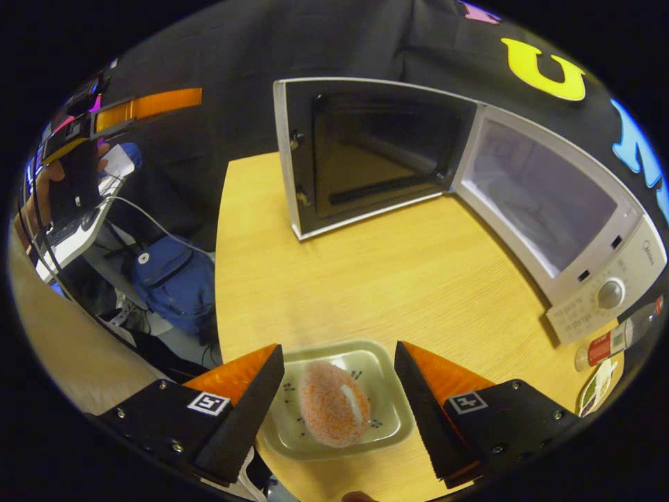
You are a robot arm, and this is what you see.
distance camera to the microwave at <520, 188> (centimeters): 31.7
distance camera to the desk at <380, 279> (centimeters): 31.1
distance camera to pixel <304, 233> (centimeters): 33.1
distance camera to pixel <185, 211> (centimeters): 86.6
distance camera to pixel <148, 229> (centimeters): 69.8
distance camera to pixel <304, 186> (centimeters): 26.5
